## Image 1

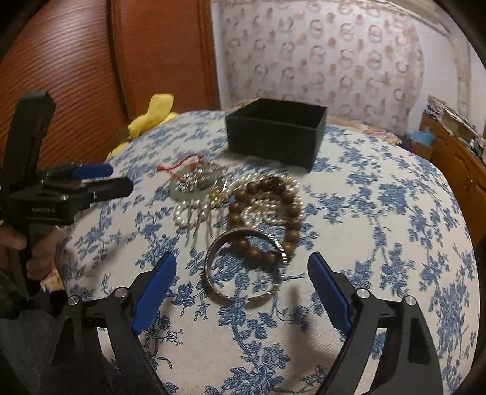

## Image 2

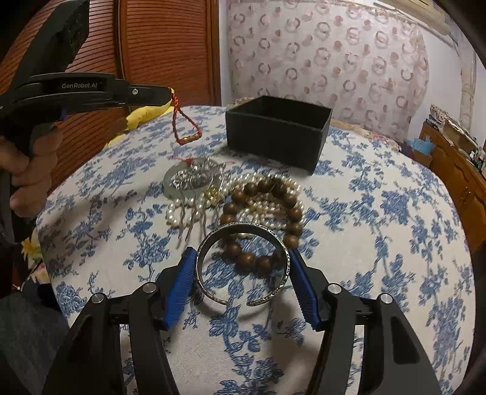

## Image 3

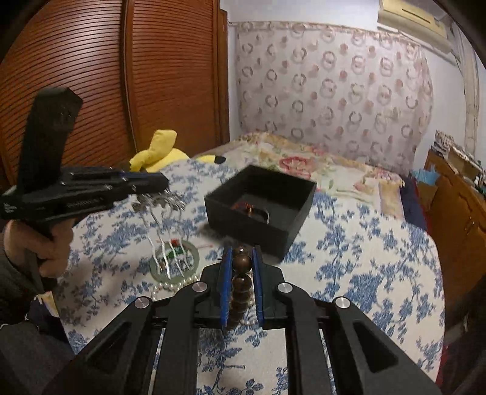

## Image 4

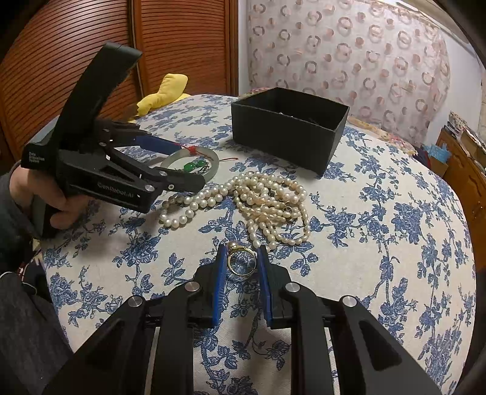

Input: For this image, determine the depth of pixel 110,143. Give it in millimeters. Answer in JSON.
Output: {"answer_mm": 123}
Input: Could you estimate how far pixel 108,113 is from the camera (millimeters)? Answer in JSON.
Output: {"answer_mm": 622}
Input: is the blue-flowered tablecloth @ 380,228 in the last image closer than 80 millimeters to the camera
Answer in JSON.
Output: {"answer": false}
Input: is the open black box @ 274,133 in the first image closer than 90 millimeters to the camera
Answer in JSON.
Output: {"answer": false}
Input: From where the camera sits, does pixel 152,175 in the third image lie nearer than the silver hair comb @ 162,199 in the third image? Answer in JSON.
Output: {"answer": true}
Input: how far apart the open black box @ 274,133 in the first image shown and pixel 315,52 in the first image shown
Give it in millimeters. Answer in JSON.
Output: {"answer_mm": 2008}
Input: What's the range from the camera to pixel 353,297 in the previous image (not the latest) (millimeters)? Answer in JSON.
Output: {"answer_mm": 179}
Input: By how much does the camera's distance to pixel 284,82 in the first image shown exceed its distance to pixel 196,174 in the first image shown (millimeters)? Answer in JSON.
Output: {"answer_mm": 1527}
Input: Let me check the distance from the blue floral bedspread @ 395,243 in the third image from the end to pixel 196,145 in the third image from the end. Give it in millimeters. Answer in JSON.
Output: {"answer_mm": 298}
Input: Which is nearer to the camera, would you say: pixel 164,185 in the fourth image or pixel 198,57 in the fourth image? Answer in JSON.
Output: {"answer": "pixel 164,185 in the fourth image"}
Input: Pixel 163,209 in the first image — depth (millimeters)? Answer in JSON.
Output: {"answer_mm": 200}
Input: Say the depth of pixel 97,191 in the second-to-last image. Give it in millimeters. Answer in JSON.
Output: {"answer_mm": 105}
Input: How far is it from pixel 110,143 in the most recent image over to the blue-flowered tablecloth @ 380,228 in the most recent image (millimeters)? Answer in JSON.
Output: {"answer_mm": 259}
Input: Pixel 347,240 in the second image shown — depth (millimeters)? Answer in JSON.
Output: {"answer_mm": 149}
